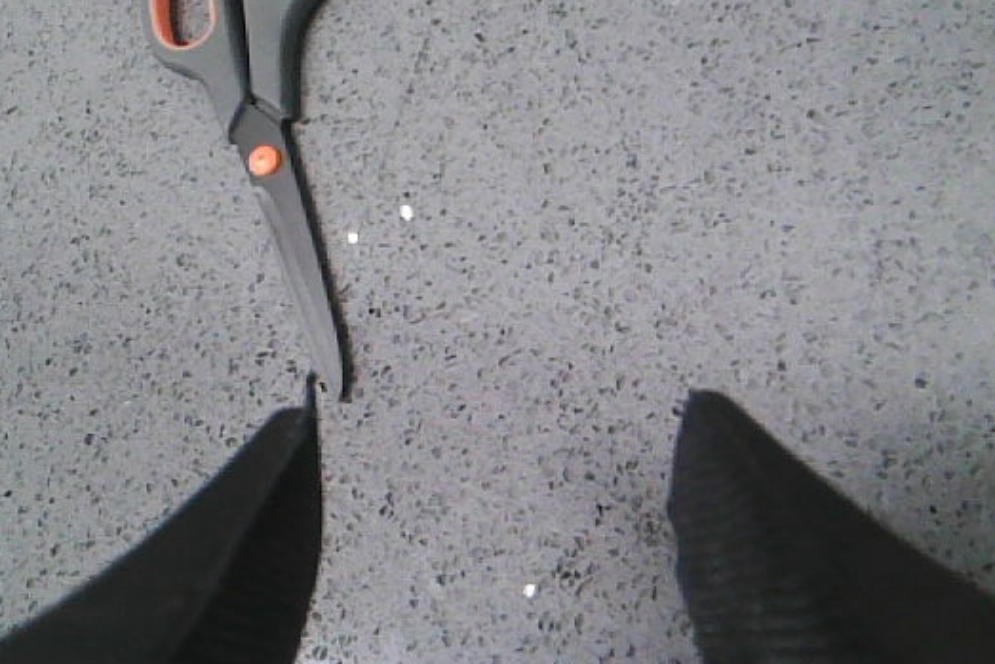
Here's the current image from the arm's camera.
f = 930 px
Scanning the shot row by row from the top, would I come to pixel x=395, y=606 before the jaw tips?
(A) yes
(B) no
(B)

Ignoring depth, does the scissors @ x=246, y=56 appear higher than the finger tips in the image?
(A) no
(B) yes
(B)

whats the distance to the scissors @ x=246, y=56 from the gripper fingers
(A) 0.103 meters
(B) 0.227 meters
(B)

